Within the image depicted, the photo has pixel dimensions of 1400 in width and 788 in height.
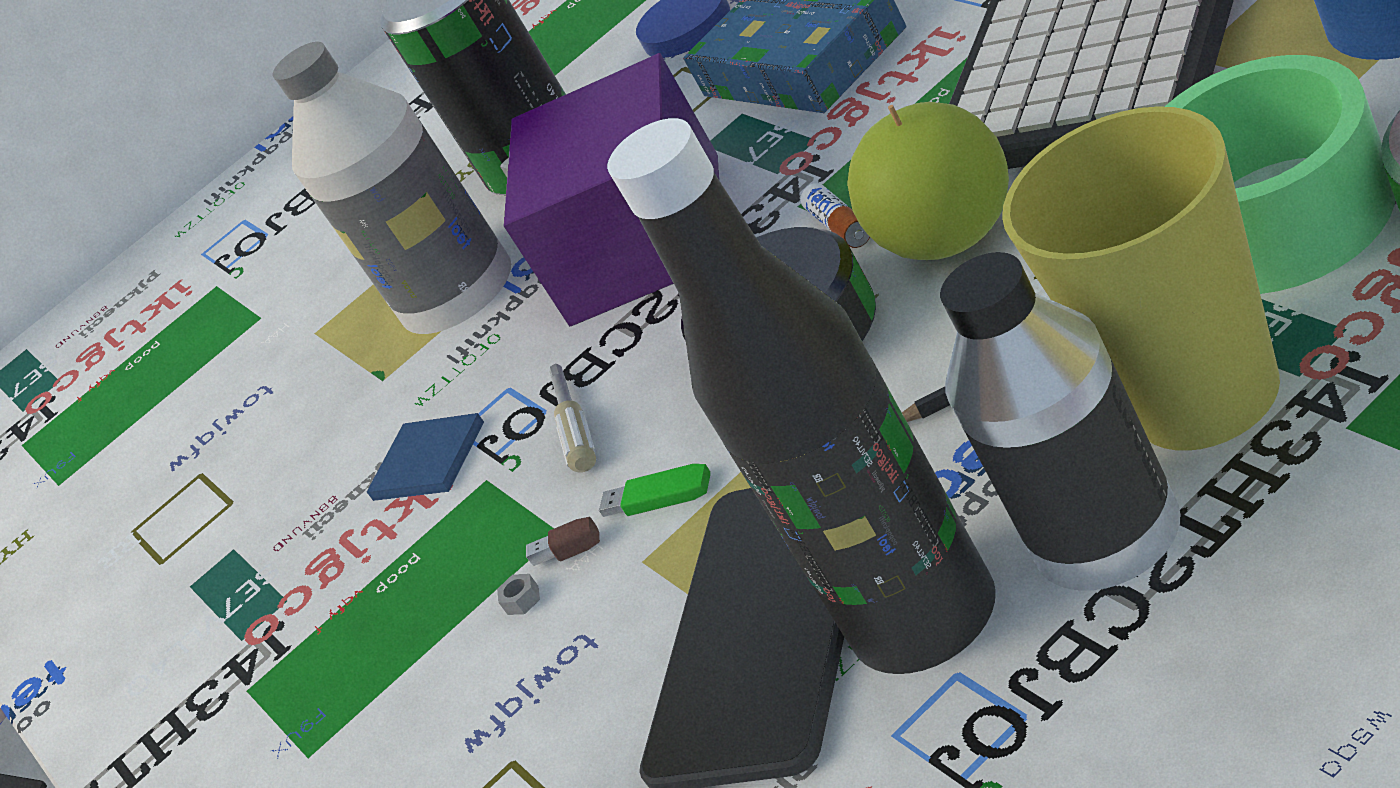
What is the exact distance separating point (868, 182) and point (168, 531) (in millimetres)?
419

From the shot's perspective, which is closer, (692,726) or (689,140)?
(689,140)

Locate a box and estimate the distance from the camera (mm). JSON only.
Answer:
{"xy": [581, 194], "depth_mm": 1044}

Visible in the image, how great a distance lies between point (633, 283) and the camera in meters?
1.077

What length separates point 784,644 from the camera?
84.0cm

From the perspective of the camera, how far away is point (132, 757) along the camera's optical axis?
3.264ft

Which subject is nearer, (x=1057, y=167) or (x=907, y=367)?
(x=1057, y=167)

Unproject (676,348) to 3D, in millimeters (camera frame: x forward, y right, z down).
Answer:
(1036, -11, -22)

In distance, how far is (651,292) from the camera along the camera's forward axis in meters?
1.081

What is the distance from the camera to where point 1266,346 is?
2.674 feet

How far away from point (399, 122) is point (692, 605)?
0.340m

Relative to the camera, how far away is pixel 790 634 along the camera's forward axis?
0.843 meters

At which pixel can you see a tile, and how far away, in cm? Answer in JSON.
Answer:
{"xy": [425, 457], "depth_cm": 105.4}

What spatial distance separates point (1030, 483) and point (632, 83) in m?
0.410

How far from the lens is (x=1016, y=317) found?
73.9cm

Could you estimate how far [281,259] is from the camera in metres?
1.293

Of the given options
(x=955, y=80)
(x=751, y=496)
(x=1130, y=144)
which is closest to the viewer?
(x=1130, y=144)

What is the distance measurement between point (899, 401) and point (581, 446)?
15.2 cm

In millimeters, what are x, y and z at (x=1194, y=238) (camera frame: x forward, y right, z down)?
(759, 172, -54)
